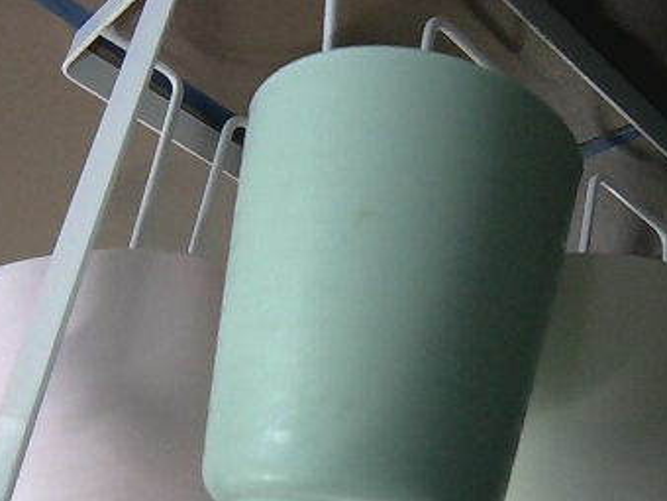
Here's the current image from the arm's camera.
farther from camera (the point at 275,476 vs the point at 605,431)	point at 605,431
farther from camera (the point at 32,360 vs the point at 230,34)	point at 230,34
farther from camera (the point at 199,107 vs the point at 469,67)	point at 199,107
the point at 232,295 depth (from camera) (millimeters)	177
